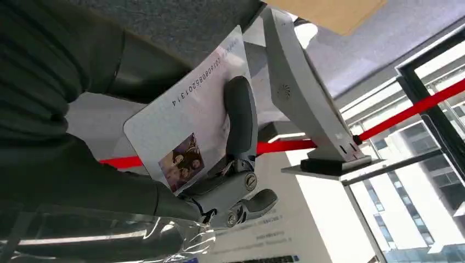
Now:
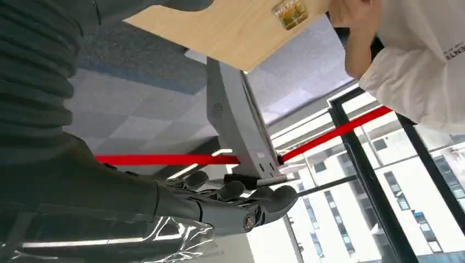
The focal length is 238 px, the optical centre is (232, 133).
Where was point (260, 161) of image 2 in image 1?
[340, 143]
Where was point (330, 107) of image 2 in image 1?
[399, 75]
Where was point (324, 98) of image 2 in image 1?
[391, 65]
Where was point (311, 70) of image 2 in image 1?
[377, 35]
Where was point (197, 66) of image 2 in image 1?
[252, 49]
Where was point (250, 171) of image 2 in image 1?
[331, 154]
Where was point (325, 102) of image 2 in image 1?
[393, 70]
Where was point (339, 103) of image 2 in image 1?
[410, 69]
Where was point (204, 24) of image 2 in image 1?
out of view
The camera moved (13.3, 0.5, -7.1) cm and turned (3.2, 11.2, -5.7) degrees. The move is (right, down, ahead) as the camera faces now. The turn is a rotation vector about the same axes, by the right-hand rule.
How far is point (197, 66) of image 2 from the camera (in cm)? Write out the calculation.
Match in image 1: (252, 49)
Lens distortion: small
Corrected for the turn = (252, 49) rotated by (-3.2, -11.2, 5.7) degrees = (213, 64)
Disparity in x = 213 - 197 = 16 px
Pixels from centre = 213 - 232 = -19 px
Depth = (focal length * move right - pixels from centre * move ahead) / disparity = (238 * 13.3 - (-19) * (-7.1)) / 16 = (3165.4 - 134.9) / 16 = 3030.5 / 16 = 189.4 cm
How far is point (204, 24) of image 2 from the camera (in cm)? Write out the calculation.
Match in image 1: out of view, so can't triangulate
Depth ~ 47.1 cm
